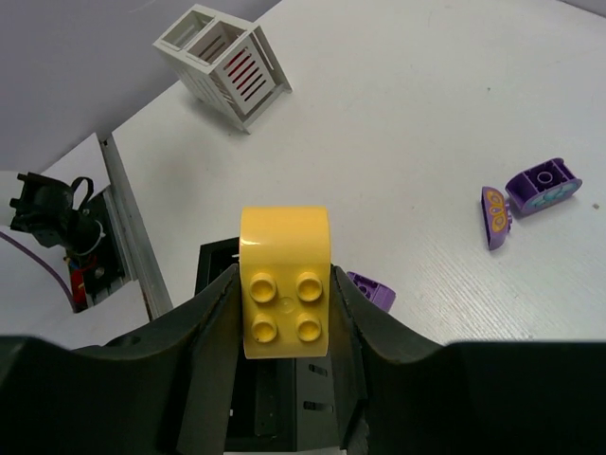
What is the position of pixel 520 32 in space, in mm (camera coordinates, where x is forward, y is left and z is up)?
(519, -307, 283)

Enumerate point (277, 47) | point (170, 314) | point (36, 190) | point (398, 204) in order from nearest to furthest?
1. point (170, 314)
2. point (398, 204)
3. point (36, 190)
4. point (277, 47)

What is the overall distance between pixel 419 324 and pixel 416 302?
0.079 ft

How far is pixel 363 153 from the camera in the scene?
526mm

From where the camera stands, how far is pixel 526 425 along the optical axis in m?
0.030

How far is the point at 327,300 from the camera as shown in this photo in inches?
5.22

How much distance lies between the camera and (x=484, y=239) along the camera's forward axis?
413 mm

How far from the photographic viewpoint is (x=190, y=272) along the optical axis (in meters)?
0.546

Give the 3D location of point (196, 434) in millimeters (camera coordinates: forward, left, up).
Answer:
(79, 23, -43)

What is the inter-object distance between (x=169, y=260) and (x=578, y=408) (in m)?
0.588

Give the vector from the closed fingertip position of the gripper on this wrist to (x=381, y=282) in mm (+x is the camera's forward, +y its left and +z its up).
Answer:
(285, -97, -41)

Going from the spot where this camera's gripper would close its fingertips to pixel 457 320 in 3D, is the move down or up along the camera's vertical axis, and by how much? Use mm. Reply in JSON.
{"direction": "down", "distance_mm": 75}

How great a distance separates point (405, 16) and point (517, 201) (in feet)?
1.329

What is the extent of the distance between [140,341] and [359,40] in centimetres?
67.7

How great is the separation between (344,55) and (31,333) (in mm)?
703

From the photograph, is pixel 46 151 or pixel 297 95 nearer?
pixel 297 95

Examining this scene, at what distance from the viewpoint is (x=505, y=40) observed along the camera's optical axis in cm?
52.2

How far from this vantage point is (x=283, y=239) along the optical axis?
0.426 ft

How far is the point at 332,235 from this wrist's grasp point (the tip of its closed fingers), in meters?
0.349

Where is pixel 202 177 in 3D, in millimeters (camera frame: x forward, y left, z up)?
(628, 171, 94)

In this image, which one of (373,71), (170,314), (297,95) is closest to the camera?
(170,314)

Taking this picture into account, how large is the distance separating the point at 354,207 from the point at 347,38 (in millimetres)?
345

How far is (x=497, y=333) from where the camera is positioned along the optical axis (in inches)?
14.38

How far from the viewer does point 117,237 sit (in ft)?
2.080

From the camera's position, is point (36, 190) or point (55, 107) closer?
point (36, 190)

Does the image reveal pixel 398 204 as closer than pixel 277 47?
Yes

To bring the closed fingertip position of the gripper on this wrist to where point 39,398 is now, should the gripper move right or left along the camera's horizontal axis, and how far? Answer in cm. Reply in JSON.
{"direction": "left", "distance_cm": 2.0}
